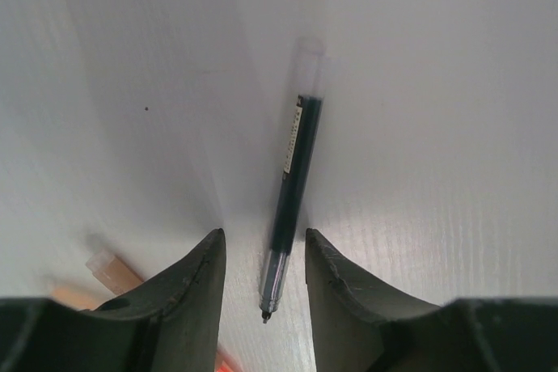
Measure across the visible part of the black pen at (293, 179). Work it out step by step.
True size: about 11.8 cm
Opposite edges: (272, 312), (315, 41)
Apparent size = sqrt((315 - 272)^2 + (312 - 41)^2) = 274 px
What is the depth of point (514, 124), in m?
0.135
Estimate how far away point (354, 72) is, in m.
0.125
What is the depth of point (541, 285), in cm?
16.6
